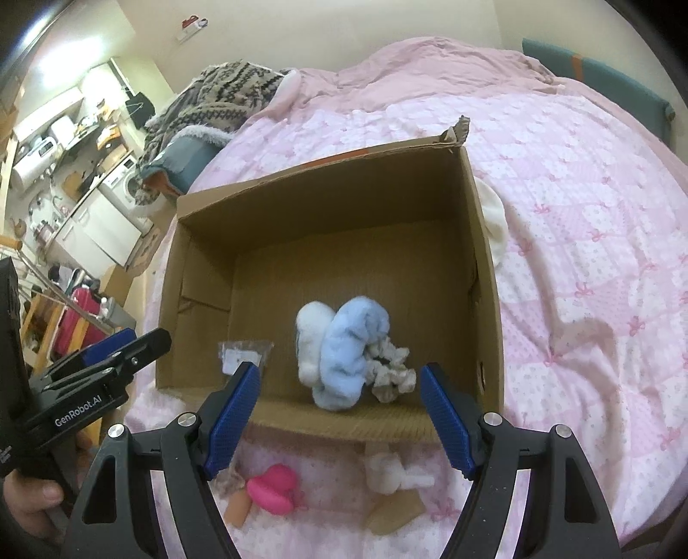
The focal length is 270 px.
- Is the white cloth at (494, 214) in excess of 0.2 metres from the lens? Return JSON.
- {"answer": true}
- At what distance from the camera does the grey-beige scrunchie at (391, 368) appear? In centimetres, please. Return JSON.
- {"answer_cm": 21.1}
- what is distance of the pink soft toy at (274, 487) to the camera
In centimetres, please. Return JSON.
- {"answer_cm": 17.9}
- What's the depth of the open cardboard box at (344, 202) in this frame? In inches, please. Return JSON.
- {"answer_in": 8.9}
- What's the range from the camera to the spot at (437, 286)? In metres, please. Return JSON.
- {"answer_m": 0.231}
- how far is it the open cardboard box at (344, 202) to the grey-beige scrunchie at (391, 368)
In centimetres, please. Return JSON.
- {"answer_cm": 14.9}
